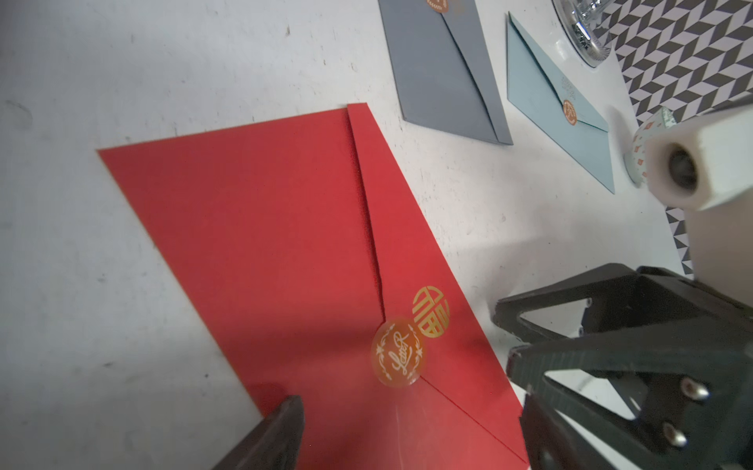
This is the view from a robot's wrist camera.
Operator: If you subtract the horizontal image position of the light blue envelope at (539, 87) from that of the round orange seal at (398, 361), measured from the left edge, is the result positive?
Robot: no
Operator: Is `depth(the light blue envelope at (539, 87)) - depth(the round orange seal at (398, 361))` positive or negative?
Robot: positive
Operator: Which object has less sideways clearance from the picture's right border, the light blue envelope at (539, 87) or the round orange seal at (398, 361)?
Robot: the light blue envelope
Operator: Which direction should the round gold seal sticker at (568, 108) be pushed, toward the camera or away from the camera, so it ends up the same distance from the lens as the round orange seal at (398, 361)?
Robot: toward the camera
